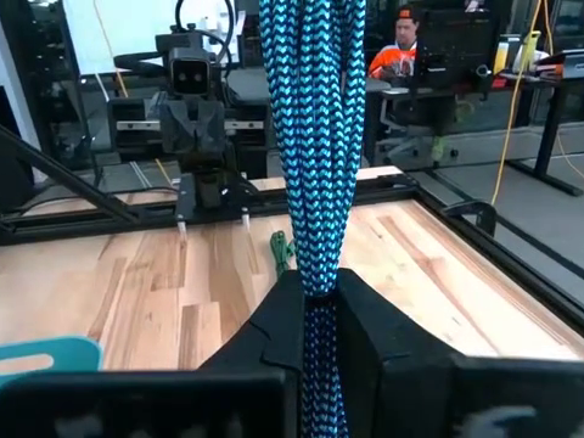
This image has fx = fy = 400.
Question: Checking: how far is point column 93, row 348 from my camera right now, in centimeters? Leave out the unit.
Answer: 29.9

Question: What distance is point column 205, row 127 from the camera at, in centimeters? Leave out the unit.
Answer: 43.8

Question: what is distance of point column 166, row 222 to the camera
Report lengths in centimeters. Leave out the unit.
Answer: 64.4

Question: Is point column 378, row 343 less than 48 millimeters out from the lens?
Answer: No.

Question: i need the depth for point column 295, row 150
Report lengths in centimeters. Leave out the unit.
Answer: 9.1

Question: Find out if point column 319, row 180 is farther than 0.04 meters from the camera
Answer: Yes.

